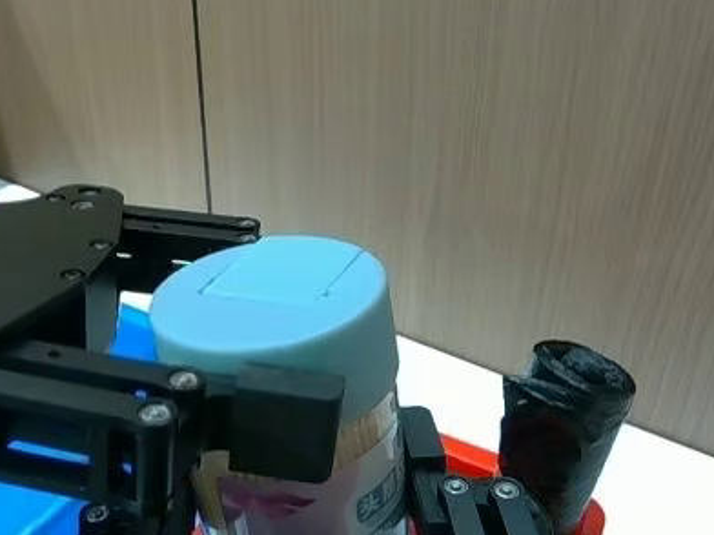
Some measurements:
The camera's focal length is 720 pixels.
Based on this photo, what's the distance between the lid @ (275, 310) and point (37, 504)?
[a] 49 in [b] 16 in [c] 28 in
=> [b]
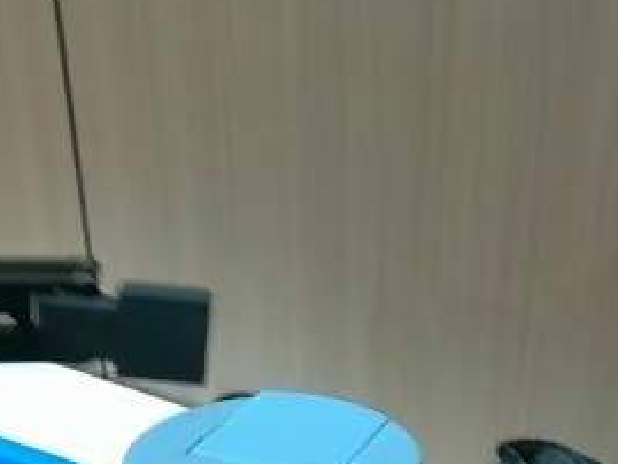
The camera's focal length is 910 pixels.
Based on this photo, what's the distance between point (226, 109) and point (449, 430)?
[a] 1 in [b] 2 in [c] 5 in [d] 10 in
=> [d]
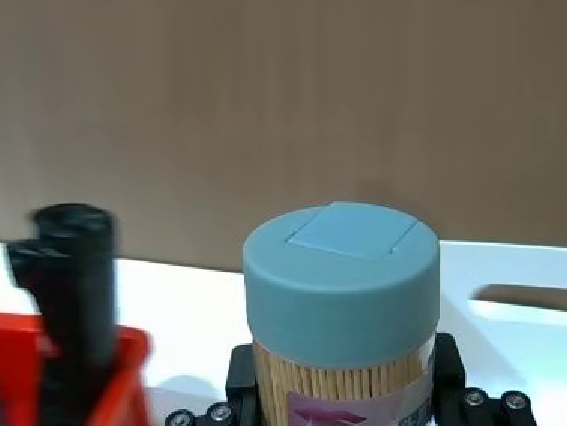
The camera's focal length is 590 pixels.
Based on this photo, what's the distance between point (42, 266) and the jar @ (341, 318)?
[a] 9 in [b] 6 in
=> [a]
